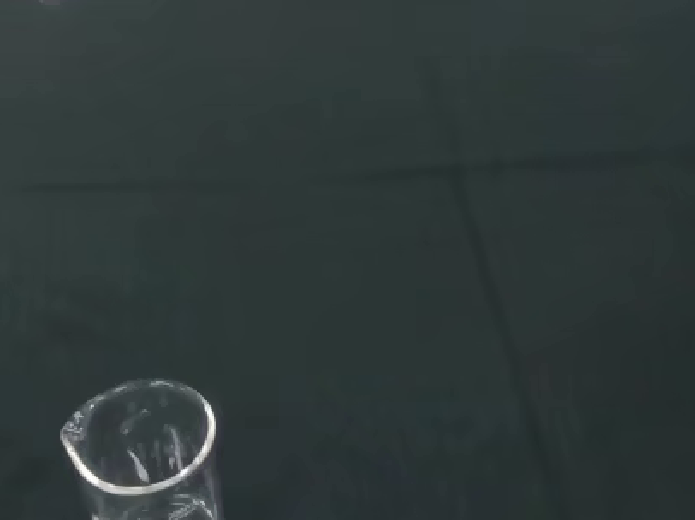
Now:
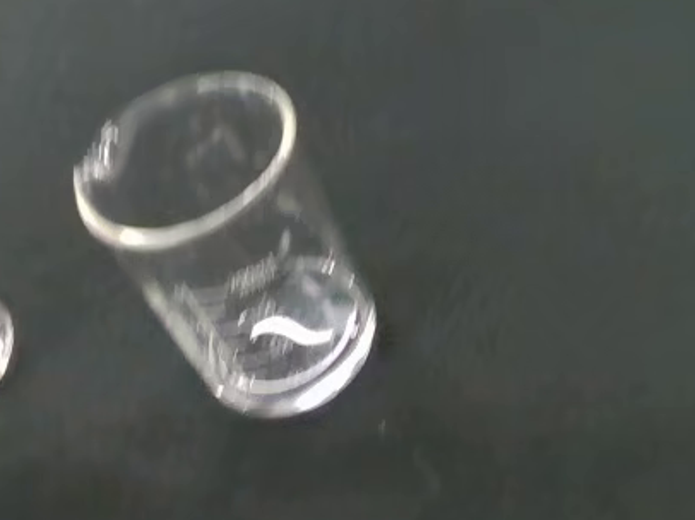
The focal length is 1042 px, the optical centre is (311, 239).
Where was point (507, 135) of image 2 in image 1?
[298, 408]
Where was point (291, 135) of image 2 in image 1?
[212, 427]
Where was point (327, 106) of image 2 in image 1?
[172, 376]
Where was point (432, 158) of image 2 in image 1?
[250, 421]
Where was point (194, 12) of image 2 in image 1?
[57, 290]
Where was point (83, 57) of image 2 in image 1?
out of view
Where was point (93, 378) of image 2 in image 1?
out of view
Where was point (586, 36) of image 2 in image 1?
[343, 343]
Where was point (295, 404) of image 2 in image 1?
out of view
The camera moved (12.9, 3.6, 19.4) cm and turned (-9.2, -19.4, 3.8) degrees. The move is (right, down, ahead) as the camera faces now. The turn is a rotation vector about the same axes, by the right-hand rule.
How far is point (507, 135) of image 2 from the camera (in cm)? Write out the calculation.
In image 1: (298, 408)
Lens distortion: small
Corrected for the turn = (298, 408) rotated by (9.2, 19.4, -3.8) degrees = (668, 231)
Parallax in x = 668 - 507 = 161 px
Pixels from centre = 668 - 311 = 357 px
Depth = (focal length · move right - pixels from centre · move ahead) / parallax = (1042 · 12.9 - 357 · 19.4) / 161 = (13441.8 - 6925.8) / 161 = 6516 / 161 = 40.5 cm
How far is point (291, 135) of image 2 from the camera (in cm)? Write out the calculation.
In image 1: (212, 427)
Lens distortion: small
Corrected for the turn = (212, 427) rotated by (9.2, 19.4, -3.8) degrees = (577, 253)
Parallax in x = 577 - 291 = 286 px
Pixels from centre = 577 - 311 = 266 px
Depth = (focal length · move right - pixels from centre · move ahead) / parallax = (1042 · 12.9 - 266 · 19.4) / 286 = (13441.8 - 5160.4) / 286 = 8281.4 / 286 = 29.0 cm
